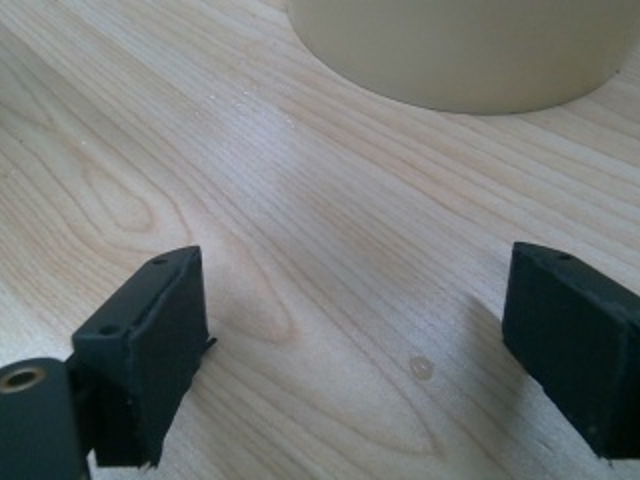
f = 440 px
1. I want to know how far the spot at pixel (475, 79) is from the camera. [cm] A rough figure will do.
Approx. 13 cm
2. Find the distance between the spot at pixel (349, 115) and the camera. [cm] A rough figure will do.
Approx. 14 cm
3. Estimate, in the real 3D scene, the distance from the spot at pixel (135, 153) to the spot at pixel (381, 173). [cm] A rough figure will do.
Approx. 7 cm
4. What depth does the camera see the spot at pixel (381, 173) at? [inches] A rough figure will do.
Approx. 5 in
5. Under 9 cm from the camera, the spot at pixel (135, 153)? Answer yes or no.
No
